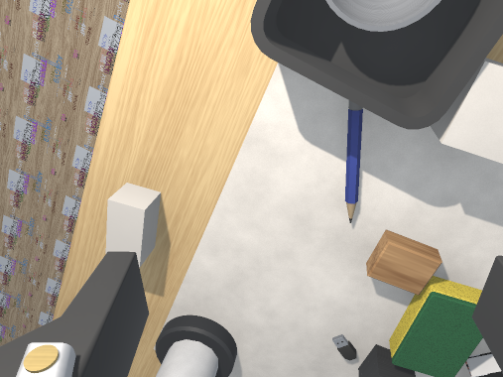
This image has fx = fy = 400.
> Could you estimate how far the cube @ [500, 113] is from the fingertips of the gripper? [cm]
21.7
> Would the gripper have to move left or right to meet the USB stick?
right
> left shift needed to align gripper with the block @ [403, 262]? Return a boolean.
false
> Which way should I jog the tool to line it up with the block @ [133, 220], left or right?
left
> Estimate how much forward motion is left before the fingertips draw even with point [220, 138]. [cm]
25.1
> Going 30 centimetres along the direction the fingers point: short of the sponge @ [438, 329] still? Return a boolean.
false
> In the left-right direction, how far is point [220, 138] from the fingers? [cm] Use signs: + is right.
-5.2
